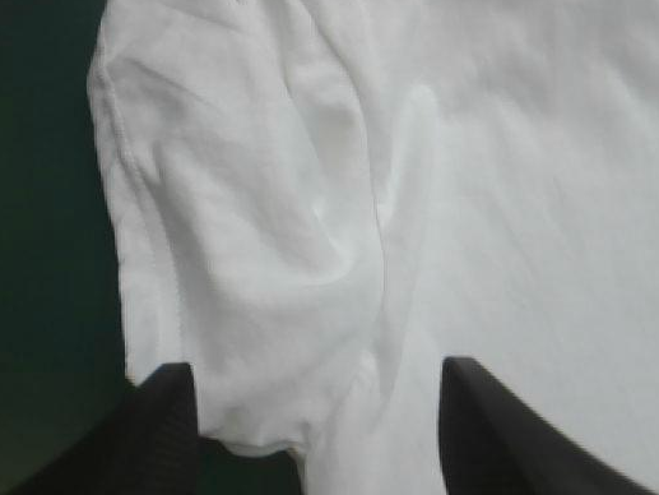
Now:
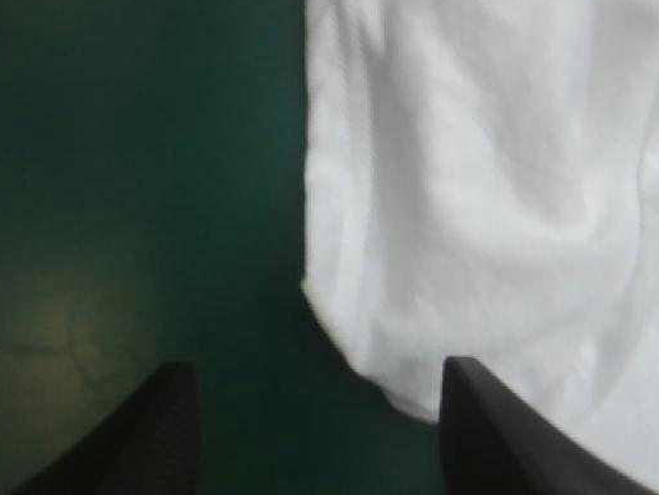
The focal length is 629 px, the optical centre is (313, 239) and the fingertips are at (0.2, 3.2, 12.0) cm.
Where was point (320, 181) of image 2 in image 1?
[131, 289]
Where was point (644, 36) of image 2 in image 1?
[346, 128]
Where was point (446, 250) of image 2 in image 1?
[236, 314]
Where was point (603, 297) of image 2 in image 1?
[367, 316]
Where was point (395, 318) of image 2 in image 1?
[213, 378]
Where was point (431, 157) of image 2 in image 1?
[208, 248]
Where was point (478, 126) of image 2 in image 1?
[240, 218]
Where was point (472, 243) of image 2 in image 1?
[253, 302]
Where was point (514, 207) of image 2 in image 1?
[280, 268]
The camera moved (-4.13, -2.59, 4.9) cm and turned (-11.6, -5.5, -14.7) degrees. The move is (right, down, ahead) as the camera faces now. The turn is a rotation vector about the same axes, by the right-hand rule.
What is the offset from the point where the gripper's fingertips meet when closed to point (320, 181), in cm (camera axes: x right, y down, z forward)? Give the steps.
Same point in image 1: (131, 289)
Lens distortion: small
With the camera's turn undone = (131, 289) rotated by (11.6, 5.5, 14.7) degrees = (202, 123)
Parallax in x = 202 − 320 = -118 px
Pixels from centre = 202 − 313 = -111 px
Depth = (focal length × move right − pixels from centre × move ahead) ÷ parallax = (629 × (-4.13) − (-111) × 4.9) ÷ (-118) = (-2597.77 − (-543.9)) ÷ (-118) = -2053.87 ÷ (-118) = 17.4 cm
Right of the camera = (x − centre x) × depth ÷ focal length = (320 − 313) × 17.4 ÷ 629 = 0.2 cm
Down from the camera = (y − centre y) × depth ÷ focal length = (181 − 239) × 17.4 ÷ 629 = -1.6 cm
Offset = (right, down, depth) − fingertips = (0.2, -1.6, 17.4) − (0.2, 3.2, 12.0) = (0.0, -4.8, 5.4) cm
Is that point where the fingertips would close? no
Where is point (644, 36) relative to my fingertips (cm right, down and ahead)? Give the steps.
Same point in image 1: (346, 128)
Lens distortion: small
With the camera's turn undone = (346, 128) rotated by (11.6, 5.5, 14.7) degrees = (456, 10)
Parallax in x = 456 − 644 = -188 px
Pixels from centre = 456 − 313 = 143 px
Depth = (focal length × move right − pixels from centre × move ahead) ÷ parallax = (629 × (-4.13) − 143 × 4.9) ÷ (-188) = (-2597.77 − 700.7) ÷ (-188) = -3298.47 ÷ (-188) = 17.5 cm
Right of the camera ≈ 9.0 cm
Down from the camera ≈ -5.6 cm
Offset = (right, down, depth) − fingertips = (9.0, -5.6, 17.5) − (0.2, 3.2, 12.0) = (8.8, -8.8, 5.5) cm
Is that point where the fingertips would close? no
